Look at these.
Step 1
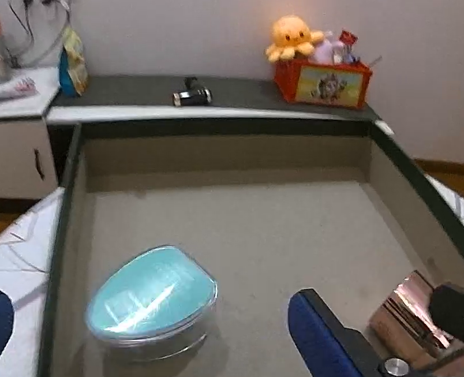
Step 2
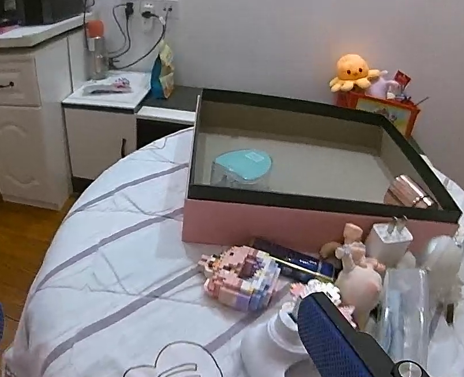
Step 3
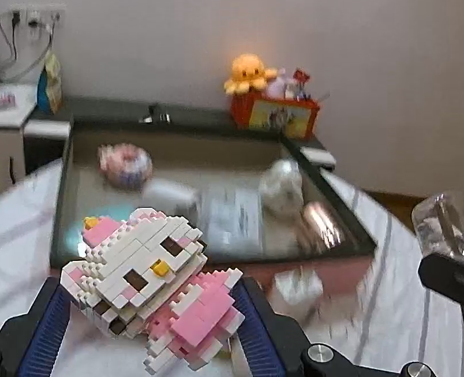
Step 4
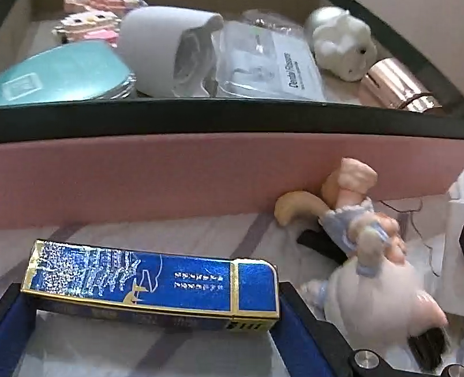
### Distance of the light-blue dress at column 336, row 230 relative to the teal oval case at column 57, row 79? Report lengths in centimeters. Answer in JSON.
{"estimate_cm": 12.9}

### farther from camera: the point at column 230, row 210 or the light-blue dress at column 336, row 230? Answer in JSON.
{"estimate": "point at column 230, row 210"}

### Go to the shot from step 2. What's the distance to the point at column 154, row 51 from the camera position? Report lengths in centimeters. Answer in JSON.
{"estimate_cm": 146.1}

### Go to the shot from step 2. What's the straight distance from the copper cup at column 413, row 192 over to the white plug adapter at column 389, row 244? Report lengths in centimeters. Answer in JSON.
{"estimate_cm": 10.9}

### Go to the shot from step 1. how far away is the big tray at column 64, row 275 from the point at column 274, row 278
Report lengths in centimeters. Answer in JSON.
{"estimate_cm": 13.8}

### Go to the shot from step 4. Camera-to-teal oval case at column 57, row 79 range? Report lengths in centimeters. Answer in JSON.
{"estimate_cm": 13.4}

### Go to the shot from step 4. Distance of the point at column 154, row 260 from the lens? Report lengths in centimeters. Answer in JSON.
{"estimate_cm": 10.3}

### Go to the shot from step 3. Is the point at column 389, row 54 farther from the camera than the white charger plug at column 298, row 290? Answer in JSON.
{"estimate": true}

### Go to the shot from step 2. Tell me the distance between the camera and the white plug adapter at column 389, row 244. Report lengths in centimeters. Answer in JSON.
{"estimate_cm": 28.2}

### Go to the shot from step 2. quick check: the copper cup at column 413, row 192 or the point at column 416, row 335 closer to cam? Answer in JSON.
{"estimate": "point at column 416, row 335"}

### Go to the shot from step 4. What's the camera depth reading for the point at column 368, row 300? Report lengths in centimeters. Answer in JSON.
{"estimate_cm": 10.8}

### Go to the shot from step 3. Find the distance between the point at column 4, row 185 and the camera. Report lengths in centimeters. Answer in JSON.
{"estimate_cm": 113.3}

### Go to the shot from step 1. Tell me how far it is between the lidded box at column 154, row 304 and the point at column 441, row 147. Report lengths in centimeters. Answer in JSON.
{"estimate_cm": 201.9}

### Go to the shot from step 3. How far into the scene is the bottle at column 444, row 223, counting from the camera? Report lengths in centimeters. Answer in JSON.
{"estimate_cm": 16.4}

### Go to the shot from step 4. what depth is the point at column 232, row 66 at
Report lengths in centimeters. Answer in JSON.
{"estimate_cm": 18.0}

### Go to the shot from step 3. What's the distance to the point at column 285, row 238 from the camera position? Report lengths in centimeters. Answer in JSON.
{"estimate_cm": 37.7}

